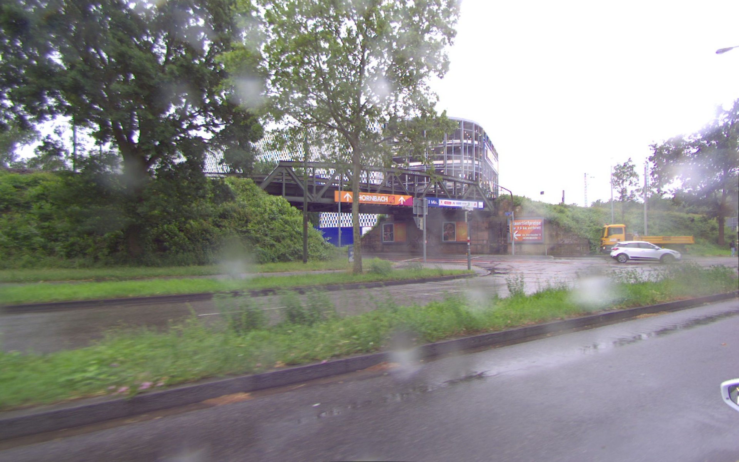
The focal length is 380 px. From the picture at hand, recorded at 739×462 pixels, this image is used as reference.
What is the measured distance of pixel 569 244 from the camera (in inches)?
1676

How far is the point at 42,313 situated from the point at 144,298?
2.09m

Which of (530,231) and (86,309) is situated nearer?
(86,309)

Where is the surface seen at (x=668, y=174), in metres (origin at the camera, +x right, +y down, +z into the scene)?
(45.80, -8.77, 58.60)

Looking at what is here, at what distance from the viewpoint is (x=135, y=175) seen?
20.4m

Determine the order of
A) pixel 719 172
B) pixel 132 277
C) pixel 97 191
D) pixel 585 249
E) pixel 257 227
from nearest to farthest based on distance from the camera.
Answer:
pixel 132 277
pixel 97 191
pixel 257 227
pixel 585 249
pixel 719 172

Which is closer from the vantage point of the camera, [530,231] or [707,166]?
[530,231]

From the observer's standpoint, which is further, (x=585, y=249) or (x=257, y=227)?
(x=585, y=249)

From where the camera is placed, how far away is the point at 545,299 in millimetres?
6758

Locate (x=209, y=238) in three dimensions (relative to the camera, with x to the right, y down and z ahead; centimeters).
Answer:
(-1026, 31, 2388)

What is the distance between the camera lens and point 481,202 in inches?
1794

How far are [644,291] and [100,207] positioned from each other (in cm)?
2262

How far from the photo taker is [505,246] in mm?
45393

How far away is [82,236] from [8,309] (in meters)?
15.1

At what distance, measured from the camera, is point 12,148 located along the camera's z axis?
157ft

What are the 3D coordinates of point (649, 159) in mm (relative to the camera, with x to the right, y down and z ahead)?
(44422, -11409, 60765)

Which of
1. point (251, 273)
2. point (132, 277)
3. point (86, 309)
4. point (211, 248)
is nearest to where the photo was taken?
point (86, 309)

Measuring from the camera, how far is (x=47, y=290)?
942 cm

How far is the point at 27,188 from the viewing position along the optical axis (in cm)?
2300

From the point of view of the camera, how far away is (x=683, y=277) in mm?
10004

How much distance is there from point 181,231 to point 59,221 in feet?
19.6

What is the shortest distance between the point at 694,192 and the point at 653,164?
23.4ft

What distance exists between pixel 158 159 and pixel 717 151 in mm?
68301
